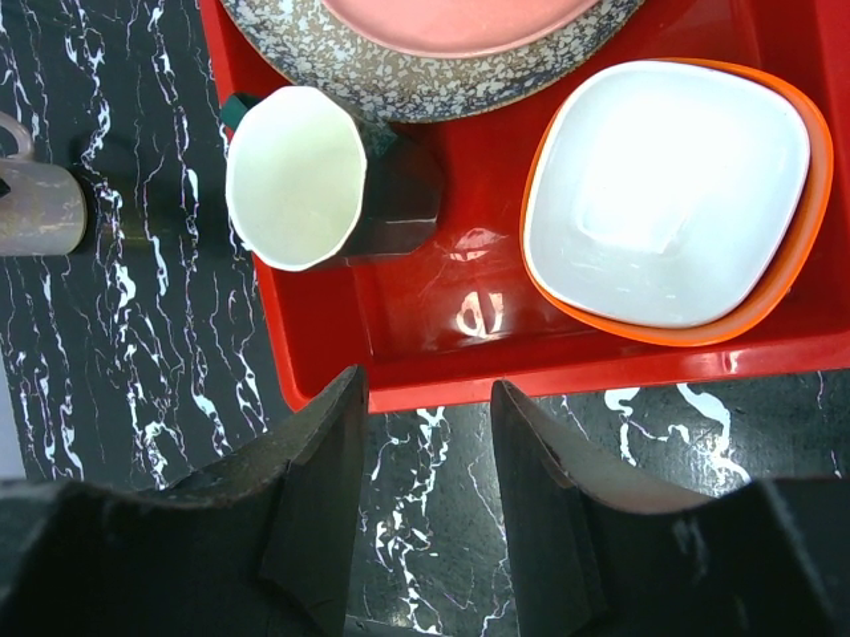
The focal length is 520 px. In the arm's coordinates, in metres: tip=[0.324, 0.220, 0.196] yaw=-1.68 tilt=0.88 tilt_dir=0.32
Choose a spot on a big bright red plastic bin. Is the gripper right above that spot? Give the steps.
Big bright red plastic bin: pixel (446, 319)
Going straight down, the gripper lands at: (564, 332)
Offset right in the image ≈ -0.076 m
Offset up in the image ≈ 0.005 m
Image right, in the arm's axes = (cos(yaw), sin(yaw)) = (cos(-1.68), sin(-1.68)) = (-0.109, -0.994)
Image up, in the arm's axes = (-sin(yaw), cos(yaw)) = (0.994, -0.109)
Move = offset right × image right + offset up × image up = -0.076 × (-0.109, -0.994) + 0.005 × (0.994, -0.109) = (0.013, 0.075) m
Target = tip + move = (0.324, 0.220) + (0.013, 0.075) = (0.337, 0.295) m
Distance to move = √(0.013² + 0.075²) = 0.076 m
Lined up (within 0.02 m)? 0.076 ≥ 0.02, so no
